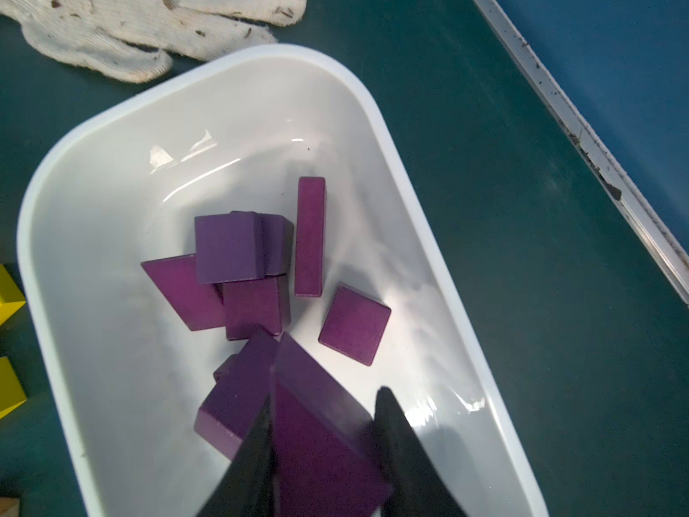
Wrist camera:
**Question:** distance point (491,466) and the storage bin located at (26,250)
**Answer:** 0.218 metres.

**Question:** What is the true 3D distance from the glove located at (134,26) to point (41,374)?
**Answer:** 0.216 metres.

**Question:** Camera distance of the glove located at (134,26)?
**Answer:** 0.169 metres.

